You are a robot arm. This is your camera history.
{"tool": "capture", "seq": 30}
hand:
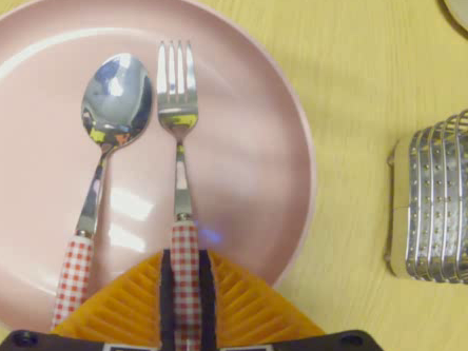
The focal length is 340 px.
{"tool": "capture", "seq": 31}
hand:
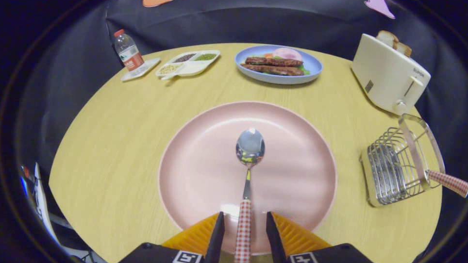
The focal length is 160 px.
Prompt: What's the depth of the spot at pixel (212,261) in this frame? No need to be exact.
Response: 6 centimeters

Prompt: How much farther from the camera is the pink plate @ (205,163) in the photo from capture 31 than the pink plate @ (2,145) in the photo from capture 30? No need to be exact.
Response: 4 centimeters

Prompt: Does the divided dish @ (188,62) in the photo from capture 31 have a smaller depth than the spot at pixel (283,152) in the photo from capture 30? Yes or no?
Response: no

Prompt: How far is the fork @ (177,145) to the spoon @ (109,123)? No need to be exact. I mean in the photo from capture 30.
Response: 3 centimeters

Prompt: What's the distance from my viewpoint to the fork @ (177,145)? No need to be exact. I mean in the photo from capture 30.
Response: 16 centimeters

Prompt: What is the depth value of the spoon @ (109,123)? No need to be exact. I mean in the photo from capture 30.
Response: 15 centimeters

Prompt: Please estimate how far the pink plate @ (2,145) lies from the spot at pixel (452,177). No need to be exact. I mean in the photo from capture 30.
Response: 23 centimeters

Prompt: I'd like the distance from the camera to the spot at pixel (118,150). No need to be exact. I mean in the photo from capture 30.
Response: 16 centimeters

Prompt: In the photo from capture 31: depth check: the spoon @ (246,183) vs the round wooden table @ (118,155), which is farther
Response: the round wooden table

